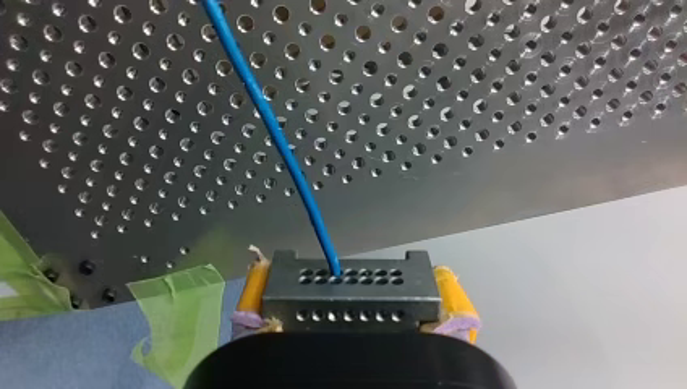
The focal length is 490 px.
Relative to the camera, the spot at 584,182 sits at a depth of 0.33m.
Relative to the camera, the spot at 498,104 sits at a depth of 0.29m.
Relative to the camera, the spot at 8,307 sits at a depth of 0.37m.
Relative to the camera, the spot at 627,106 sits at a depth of 0.30m.
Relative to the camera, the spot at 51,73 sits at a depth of 0.27m.
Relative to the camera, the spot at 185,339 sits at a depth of 0.38m.
